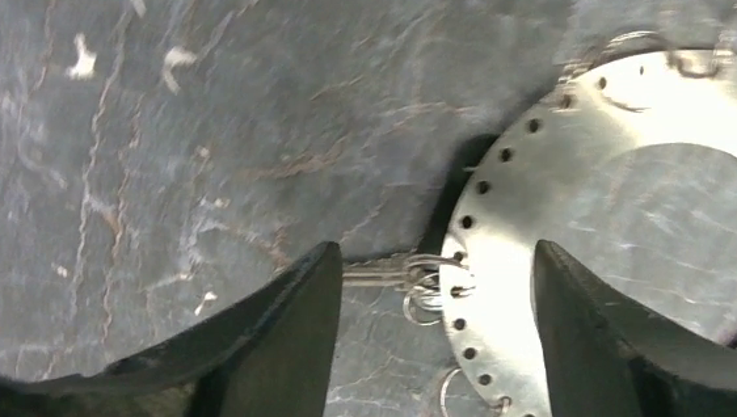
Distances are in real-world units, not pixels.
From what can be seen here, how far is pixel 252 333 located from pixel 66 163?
0.108 metres

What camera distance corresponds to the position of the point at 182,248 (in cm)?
17.8

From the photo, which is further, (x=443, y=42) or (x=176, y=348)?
(x=443, y=42)

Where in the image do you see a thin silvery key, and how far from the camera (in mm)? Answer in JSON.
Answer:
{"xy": [371, 274], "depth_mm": 178}

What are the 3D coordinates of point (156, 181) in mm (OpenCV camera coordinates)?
(-60, -8, 171)

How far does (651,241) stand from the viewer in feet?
0.558

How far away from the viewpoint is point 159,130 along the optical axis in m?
0.165

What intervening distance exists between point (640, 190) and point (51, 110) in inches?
6.70

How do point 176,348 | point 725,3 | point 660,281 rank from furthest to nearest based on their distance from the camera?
point 660,281, point 725,3, point 176,348

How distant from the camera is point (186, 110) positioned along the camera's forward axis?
16.3cm

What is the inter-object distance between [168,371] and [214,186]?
0.329 feet

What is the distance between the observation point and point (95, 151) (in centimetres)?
16.9

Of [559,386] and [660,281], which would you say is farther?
[660,281]

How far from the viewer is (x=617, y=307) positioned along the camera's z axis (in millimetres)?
94

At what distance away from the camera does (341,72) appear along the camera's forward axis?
157 millimetres

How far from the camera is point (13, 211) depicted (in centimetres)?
17.6

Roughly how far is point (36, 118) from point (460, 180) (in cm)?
11.9

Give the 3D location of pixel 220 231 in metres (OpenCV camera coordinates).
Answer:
(-0.043, 0.007, 0.176)
